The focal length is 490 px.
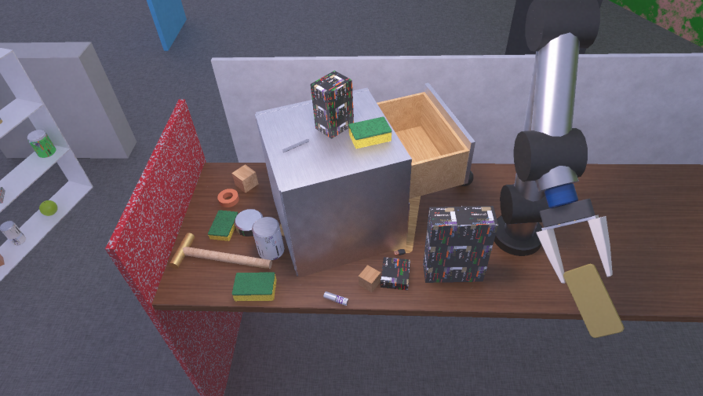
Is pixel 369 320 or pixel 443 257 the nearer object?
pixel 443 257

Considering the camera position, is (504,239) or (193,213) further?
(193,213)

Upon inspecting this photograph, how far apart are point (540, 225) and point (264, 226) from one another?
2.551ft

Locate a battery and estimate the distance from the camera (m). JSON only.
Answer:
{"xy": [336, 298], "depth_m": 1.280}

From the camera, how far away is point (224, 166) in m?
1.673

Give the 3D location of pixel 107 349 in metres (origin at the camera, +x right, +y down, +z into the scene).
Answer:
(-1.026, 0.636, 2.077)

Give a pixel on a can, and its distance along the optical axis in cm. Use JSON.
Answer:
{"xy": [246, 221], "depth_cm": 145.1}

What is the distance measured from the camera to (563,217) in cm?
101.8

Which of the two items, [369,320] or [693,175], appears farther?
[369,320]

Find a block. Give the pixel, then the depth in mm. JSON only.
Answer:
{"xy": [245, 178], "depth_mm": 1551}

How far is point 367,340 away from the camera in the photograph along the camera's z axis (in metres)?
2.059

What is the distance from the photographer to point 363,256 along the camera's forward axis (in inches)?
54.18

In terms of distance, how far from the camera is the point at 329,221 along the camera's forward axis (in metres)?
1.229

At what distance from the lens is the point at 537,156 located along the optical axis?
994mm

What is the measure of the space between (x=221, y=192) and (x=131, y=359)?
38.35 inches

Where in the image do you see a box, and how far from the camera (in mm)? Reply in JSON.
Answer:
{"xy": [459, 243], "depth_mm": 1198}

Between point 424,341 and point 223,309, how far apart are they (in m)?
1.025

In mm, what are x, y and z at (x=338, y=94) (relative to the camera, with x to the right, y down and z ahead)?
(-30, -243, 1160)

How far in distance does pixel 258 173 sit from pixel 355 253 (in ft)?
1.619

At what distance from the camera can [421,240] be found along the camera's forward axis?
1423mm

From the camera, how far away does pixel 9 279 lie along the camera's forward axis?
234.8cm
